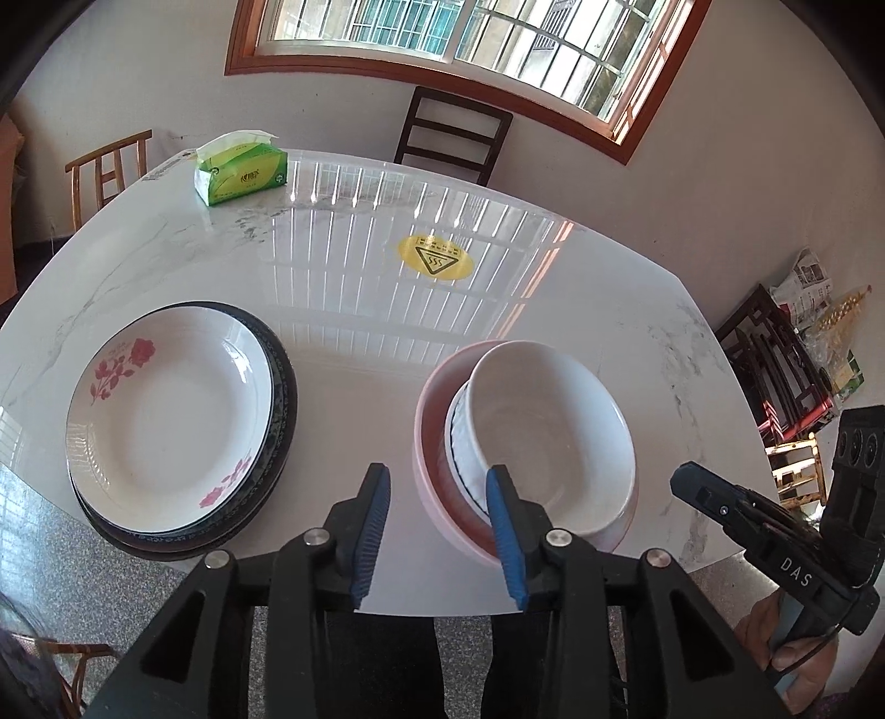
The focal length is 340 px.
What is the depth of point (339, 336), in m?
0.285
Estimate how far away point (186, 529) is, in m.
0.133
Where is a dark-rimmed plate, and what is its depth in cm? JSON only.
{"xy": [282, 386], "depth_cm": 20.7}
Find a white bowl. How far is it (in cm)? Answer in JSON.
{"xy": [548, 437], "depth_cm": 20.3}
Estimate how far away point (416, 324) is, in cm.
31.9
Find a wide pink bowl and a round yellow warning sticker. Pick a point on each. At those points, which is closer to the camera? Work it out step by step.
Wide pink bowl: at (429, 426), depth ≈ 16.9 cm
Round yellow warning sticker: at (437, 265), depth ≈ 38.8 cm
Comparison: 16.9 < 38.8
Answer: wide pink bowl
